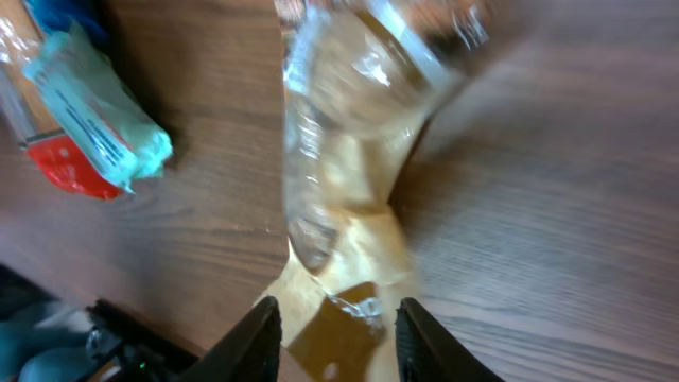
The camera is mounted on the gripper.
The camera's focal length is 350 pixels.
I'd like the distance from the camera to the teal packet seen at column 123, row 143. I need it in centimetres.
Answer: 24.0 cm
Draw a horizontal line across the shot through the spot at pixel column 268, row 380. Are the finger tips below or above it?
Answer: above
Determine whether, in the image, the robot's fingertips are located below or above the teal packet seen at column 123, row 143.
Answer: below
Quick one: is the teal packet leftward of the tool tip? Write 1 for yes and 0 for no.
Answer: 1
